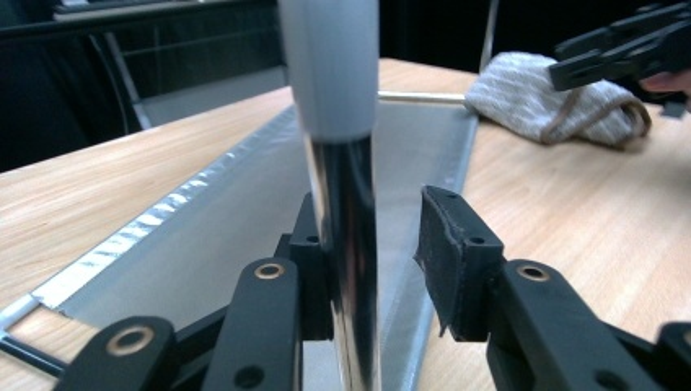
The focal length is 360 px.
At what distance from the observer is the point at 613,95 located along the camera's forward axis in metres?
0.35

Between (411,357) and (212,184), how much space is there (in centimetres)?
26.8

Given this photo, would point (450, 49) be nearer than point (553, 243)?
No

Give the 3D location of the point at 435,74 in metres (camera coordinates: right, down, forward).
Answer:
(0.161, -0.219, 0.634)

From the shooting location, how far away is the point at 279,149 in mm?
430

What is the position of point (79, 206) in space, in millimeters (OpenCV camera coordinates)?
(-272, 10, 357)

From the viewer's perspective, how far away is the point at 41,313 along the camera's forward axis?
9.55 inches

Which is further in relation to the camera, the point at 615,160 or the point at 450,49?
the point at 450,49

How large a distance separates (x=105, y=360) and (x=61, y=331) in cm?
24.3

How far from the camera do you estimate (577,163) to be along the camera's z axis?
34.7 centimetres

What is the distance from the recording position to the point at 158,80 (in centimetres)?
168.6

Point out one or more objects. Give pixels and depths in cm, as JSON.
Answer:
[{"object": "slipper", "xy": [538, 101], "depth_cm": 39.2}]

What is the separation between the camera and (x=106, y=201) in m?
0.36

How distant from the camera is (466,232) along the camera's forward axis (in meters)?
0.08

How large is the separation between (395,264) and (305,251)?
0.611ft

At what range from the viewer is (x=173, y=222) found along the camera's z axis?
31.9 cm

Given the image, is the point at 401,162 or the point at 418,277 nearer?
the point at 418,277

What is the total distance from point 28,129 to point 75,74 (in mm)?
380
